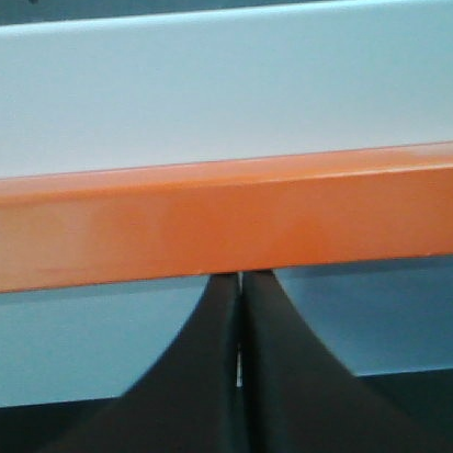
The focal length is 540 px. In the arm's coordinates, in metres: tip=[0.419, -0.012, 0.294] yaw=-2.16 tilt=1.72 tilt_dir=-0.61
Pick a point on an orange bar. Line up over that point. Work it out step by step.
Orange bar: pixel (252, 214)
Spot straight below the gripper: (241, 301)
Gap right in the picture ~ 0.004 m
Gap up in the picture ~ -0.012 m, ignoring height (the point only appears above the landing spot because of the viewpoint)
Picture right, in the arm's axes = (cos(yaw), sin(yaw)) = (cos(-2.16), sin(-2.16)) = (-0.556, -0.831)
Picture up, in the arm's axes = (-sin(yaw), cos(yaw)) = (0.831, -0.556)
Move = gap right * picture right + gap up * picture up = 0.004 * (-0.556, -0.831) + (-0.012) * (0.831, -0.556) = (-0.012, 0.003) m
Goal = tip + move = (0.419, -0.012) + (-0.012, 0.003) = (0.407, -0.009) m
Distance to move = sqrt((-0.012)**2 + 0.003**2) = 0.012 m
Lined up before moving (within 0.02 m)? 0.012 < 0.02, so yes
